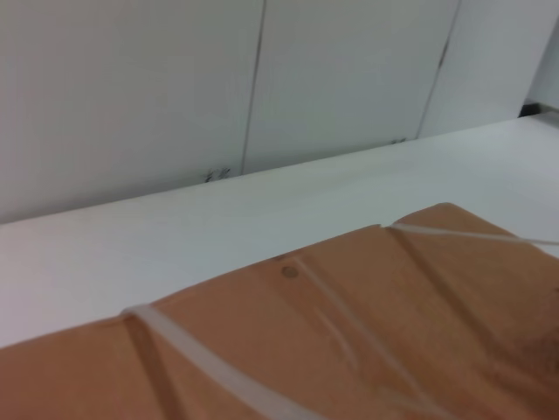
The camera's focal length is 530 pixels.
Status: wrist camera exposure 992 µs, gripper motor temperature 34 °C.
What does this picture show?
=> It shows a brown, creased material with pale strips across it, in front of a white surface and pale upright panels.
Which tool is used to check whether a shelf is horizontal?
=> A spirit level.
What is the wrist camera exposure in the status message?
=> The wrist camera exposure is 992 µs.
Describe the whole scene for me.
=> A brown, creased sheet-like material with pale strips across it fills the foreground. Behind it is a flat white surface that meets a row of pale upright panels with narrow seams between them.
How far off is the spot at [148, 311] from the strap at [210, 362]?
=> 7.0 centimeters
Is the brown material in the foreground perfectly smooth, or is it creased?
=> The brown material is creased, with visible fold lines running across it.
